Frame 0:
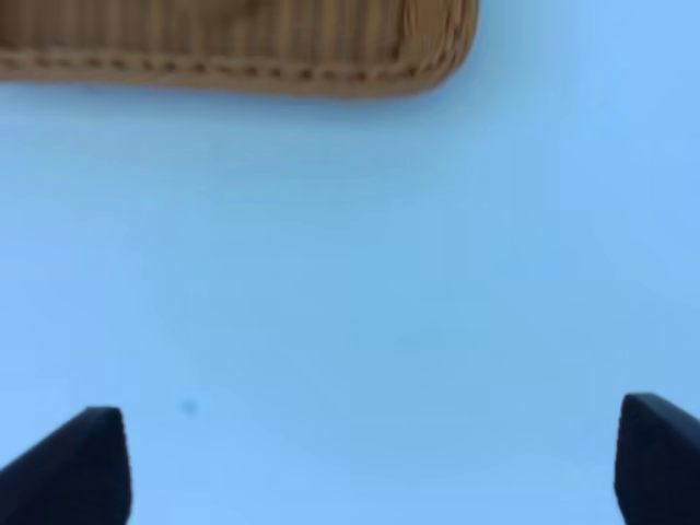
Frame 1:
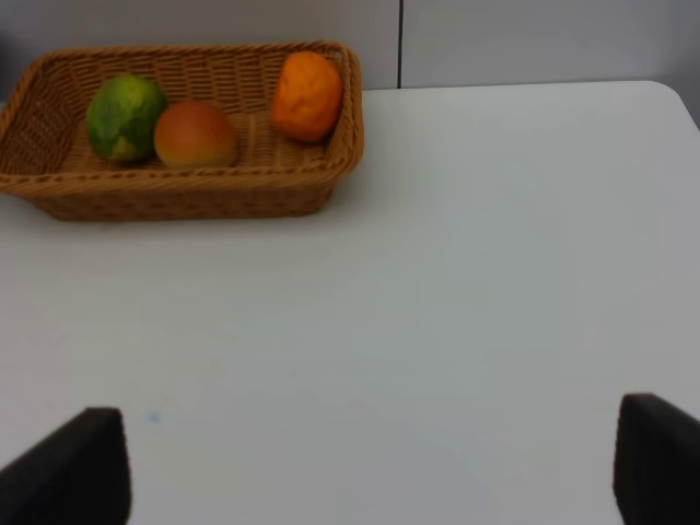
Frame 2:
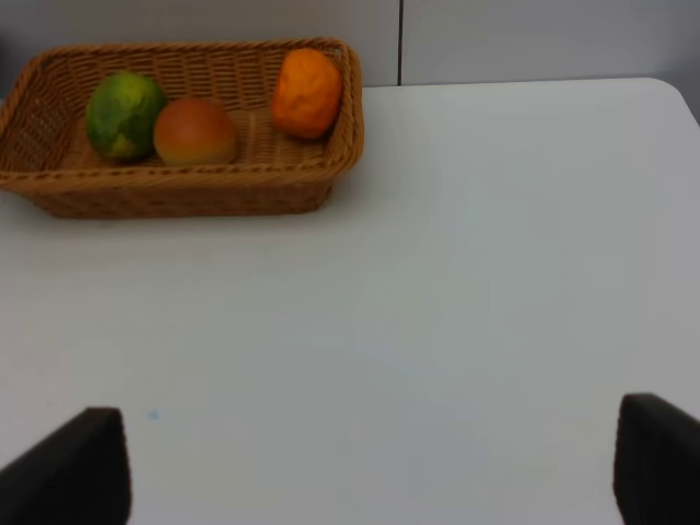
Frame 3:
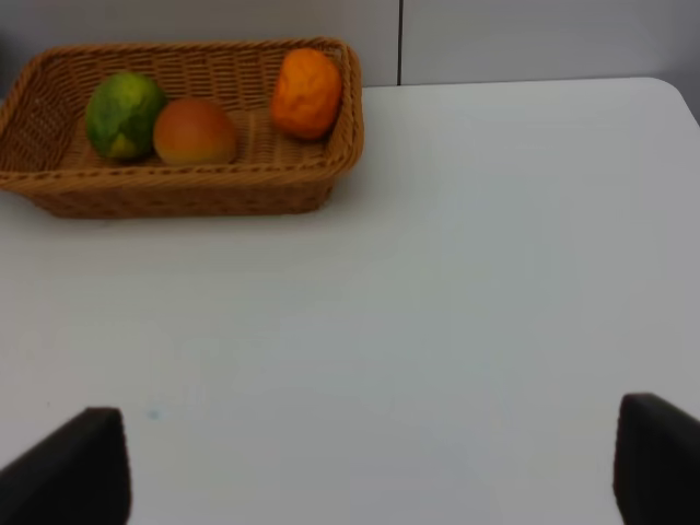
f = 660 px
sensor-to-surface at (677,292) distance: 47.1 cm
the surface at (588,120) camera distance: 61.6 cm
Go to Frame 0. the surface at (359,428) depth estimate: 36.0 cm
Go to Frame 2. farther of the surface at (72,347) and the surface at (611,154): the surface at (611,154)
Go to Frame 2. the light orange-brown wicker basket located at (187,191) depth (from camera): 50.8 cm
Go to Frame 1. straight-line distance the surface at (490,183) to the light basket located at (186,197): 25.4 cm
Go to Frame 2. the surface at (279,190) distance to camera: 50.9 cm
